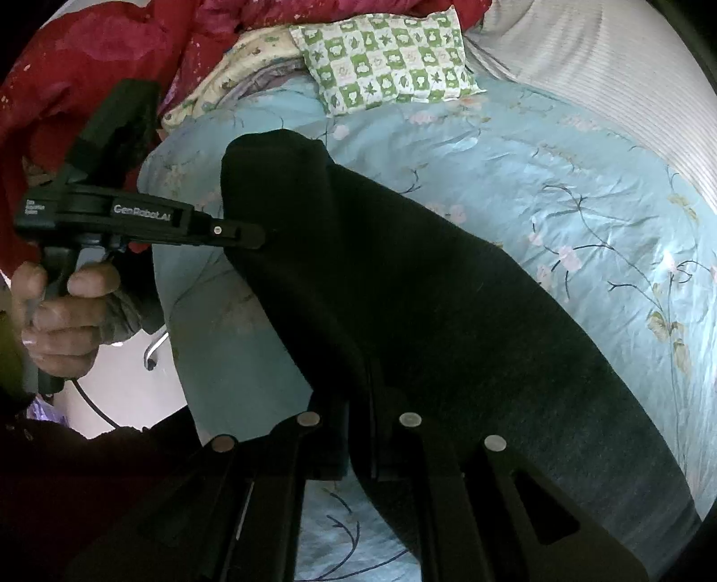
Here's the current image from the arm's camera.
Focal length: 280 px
- At what distance from the camera does the pants at (426,291) appear? Answer in cm. Round it. Leave out the unit.
= 15
- What is the Euclidean distance between the surface at (526,159) and the pants at (426,291)? Answer in cm. Round it. Leave out the unit.
= 26
- If I'm looking through this camera, how far away is the surface at (358,532)? Answer in cm. Round it. Leave out the unit.
= 9
- how far is the surface at (509,395) from the surface at (319,320) in real life
Answer in cm. Round it. Leave out the unit.
= 10
- does the camera sit more than 9 cm from the surface at (243,259)
Reply YES or NO.
= YES
- The surface at (280,225) is further than the surface at (319,320) by how much? Answer in cm. Round it. Leave out the unit.
= 4
- How far is the surface at (526,159) from where the picture was taken? Answer in cm. Round it. Leave out the unit.
= 26
- i need the depth for the surface at (274,234)
Answer in cm. Round it. Leave out the unit.
= 18
